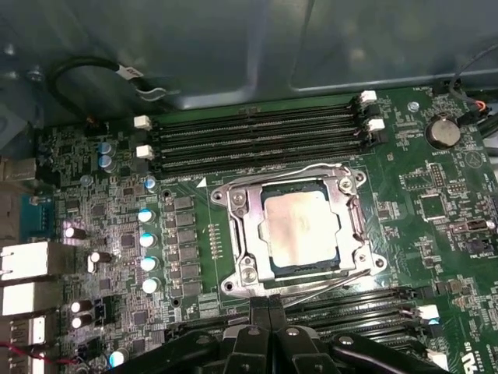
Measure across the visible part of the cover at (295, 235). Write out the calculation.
Actual span ≈ 7.4 cm
Opposite edges: (284, 173), (306, 292)
Span in the image = √((306 - 284)² + (292 - 173)²) = 121 px
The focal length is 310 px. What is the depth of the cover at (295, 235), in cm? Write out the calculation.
Distance from the camera = focal length × actual span / span in the image = 310 × 7.4 / 121 = 19.0 cm
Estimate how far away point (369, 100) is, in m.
0.200
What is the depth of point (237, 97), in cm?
21.0
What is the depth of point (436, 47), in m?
0.187
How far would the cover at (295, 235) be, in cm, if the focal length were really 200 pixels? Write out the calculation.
Distance from the camera = focal length × actual span / span in the image = 200 × 7.4 / 121 = 12.2 cm
